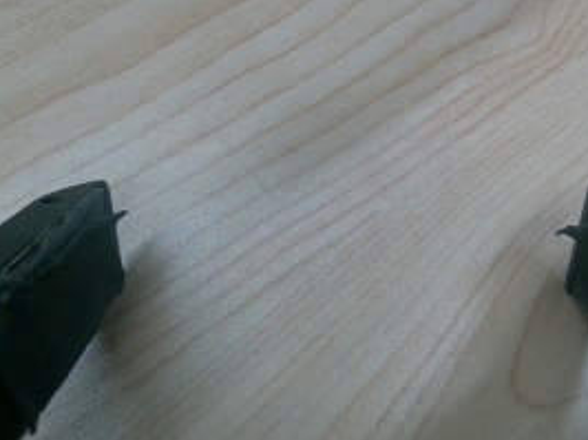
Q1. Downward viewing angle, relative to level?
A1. 70 degrees.

